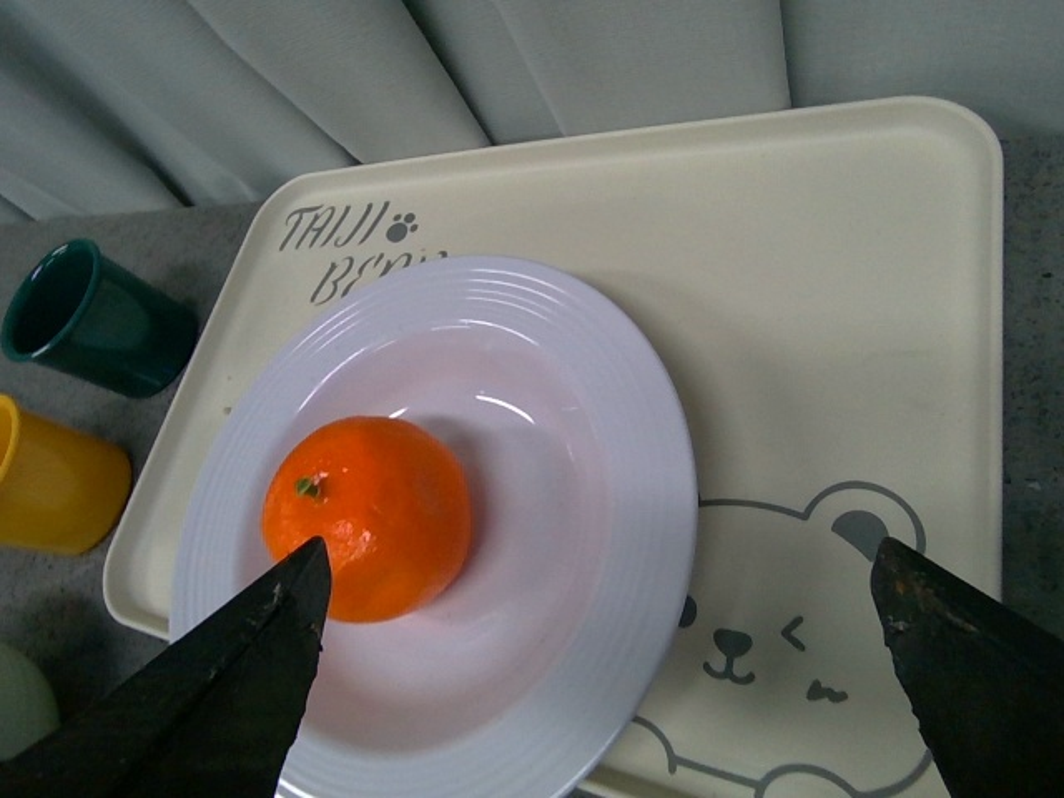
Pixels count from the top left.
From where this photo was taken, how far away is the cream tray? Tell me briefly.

Roughly 0.25 meters from the viewpoint.

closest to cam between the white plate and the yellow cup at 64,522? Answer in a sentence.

The nearer one is the white plate.

